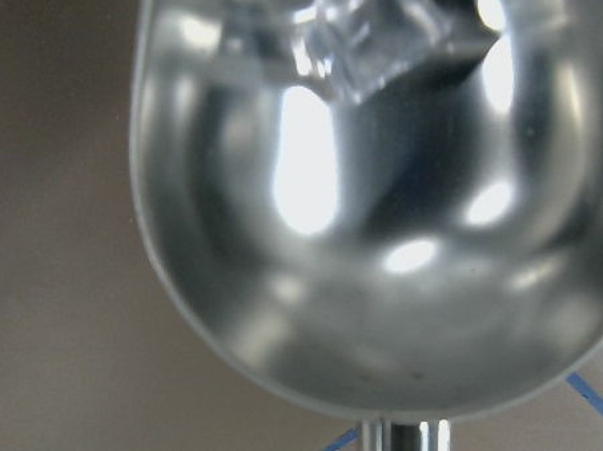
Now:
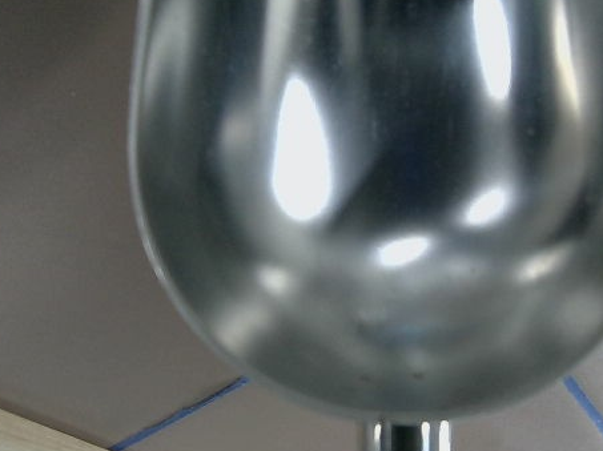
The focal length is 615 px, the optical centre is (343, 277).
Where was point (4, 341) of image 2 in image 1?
out of view
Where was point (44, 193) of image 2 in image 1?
[107, 312]
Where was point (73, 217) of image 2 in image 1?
[135, 331]
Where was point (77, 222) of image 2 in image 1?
[139, 335]
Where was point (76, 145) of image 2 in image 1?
[135, 266]
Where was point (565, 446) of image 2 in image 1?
out of view
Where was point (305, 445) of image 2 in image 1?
out of view
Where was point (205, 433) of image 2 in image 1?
out of view
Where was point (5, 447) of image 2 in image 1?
out of view
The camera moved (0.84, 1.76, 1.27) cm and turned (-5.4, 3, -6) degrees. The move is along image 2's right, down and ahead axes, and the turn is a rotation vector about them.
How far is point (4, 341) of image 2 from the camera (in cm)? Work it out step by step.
In image 1: out of view, so can't triangulate
Depth ≈ 40.6 cm
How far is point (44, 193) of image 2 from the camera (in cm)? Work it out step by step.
In image 1: (107, 312)
Lens distortion: small
With the camera's turn undone = (107, 312) rotated by (5.4, -3, 6) degrees = (70, 227)
Shift in y = 227 - 193 = 34 px
Pixels from centre = 227 - 277 = -50 px
Depth = (focal length × move down - pixels from centre × move ahead) / shift = (615 × 1.76 - (-50) × 1.27) / 34 = (1082.4 - (-63.5)) / 34 = 1145.9 / 34 = 33.7 cm
